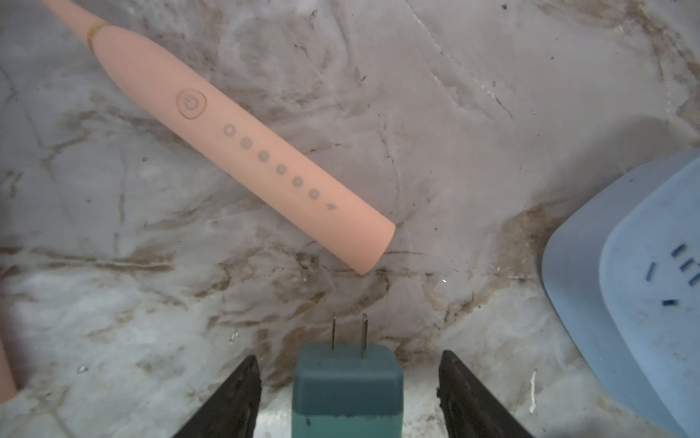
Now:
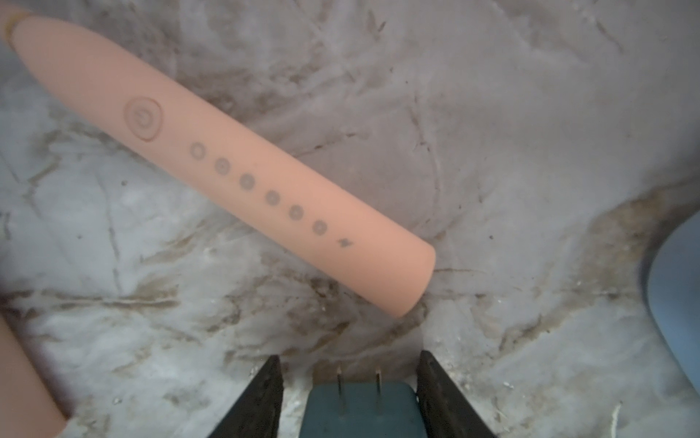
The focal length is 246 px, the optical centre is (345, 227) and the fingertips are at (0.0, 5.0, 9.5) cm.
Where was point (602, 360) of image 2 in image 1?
[519, 332]
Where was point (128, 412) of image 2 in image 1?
[92, 382]
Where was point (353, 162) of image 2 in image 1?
[338, 164]
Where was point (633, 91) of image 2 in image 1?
[520, 141]
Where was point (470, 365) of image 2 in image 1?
[422, 335]
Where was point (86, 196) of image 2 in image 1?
[105, 166]
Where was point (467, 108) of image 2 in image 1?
[419, 137]
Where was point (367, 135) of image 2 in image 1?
[349, 146]
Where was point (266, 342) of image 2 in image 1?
[250, 309]
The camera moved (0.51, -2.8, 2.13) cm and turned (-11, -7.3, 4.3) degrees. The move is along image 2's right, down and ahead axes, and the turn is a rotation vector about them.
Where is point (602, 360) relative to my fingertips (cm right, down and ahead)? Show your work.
Match in image 1: (519, 332)
Lens distortion: small
Corrected for the turn = (519, 332) rotated by (11, 7.3, -4.3) degrees = (565, 273)
Disparity in y = 273 - 360 = -87 px
Pixels from centre = 273 - 227 = 46 px
Depth = (focal length · move down - pixels from centre · move ahead) / disparity = (246 · (-2.8) - 46 · 2.13) / (-87) = (-688.8 - 97.98) / (-87) = -786.78 / (-87) = 9.0 cm
Right of the camera ≈ 9.4 cm
Down from the camera ≈ 4.6 cm
From the fingertips = (right, down, depth) - fingertips = (9.4, 4.6, 9.0) - (0.0, 5.0, 9.5) = (9.4, -0.4, -0.5) cm
If I closed now, would that point be between the fingertips? no
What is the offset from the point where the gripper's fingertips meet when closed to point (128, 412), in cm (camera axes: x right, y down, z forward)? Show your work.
Match in image 1: (92, 382)
Lens distortion: small
Corrected for the turn = (92, 382) rotated by (11, 7.3, -4.3) degrees = (176, 324)
Disparity in y = 324 - 412 = -88 px
Pixels from centre = 324 - 227 = 97 px
Depth = (focal length · move down - pixels from centre · move ahead) / disparity = (246 · (-2.8) - 97 · 2.13) / (-88) = (-688.8 - 206.61) / (-88) = -895.41 / (-88) = 10.2 cm
Right of the camera ≈ -9.1 cm
Down from the camera ≈ 7.2 cm
From the fingertips = (right, down, depth) - fingertips = (-9.1, 7.2, 10.2) - (0.0, 5.0, 9.5) = (-9.1, 2.2, 0.7) cm
If I closed now, would that point be between the fingertips? no
